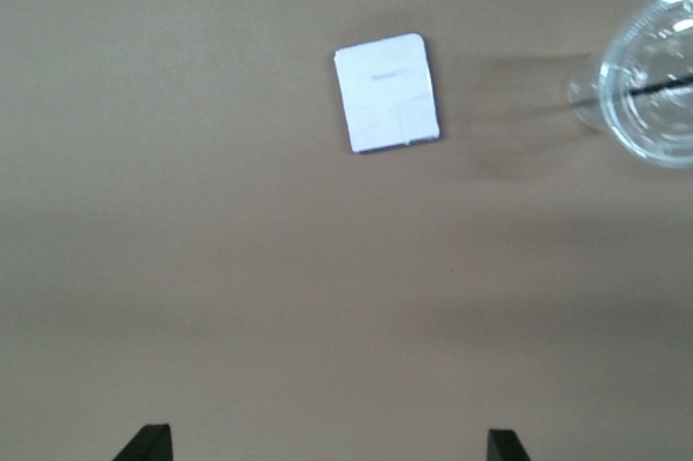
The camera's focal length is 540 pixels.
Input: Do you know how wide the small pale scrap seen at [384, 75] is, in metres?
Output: 0.075 metres
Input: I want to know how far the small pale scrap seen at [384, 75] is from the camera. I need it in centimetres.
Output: 44.4 centimetres
